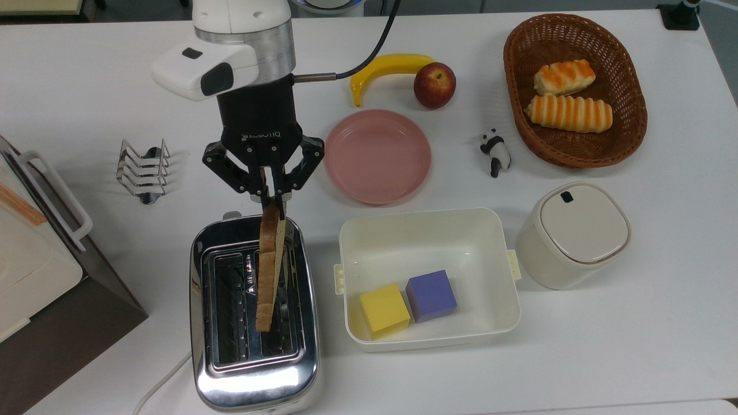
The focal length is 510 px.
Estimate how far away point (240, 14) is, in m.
0.427
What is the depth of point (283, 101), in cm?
49.7
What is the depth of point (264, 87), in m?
0.484
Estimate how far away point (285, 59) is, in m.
0.470
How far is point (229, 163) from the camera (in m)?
0.560
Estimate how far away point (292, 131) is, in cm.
53.1
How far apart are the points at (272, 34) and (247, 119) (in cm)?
8.6
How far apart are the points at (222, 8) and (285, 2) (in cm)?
5.8
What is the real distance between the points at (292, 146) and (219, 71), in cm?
12.8
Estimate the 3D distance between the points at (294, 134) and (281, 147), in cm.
2.2
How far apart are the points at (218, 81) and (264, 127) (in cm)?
7.2
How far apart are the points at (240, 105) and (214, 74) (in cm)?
5.5
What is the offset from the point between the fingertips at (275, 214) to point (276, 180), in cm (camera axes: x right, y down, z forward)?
0.9, -3.9, -4.4
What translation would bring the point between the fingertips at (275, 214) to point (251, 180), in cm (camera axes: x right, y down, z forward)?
-1.8, -3.8, -4.6
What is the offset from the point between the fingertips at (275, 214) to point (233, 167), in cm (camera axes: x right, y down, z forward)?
-3.8, -5.3, -4.4
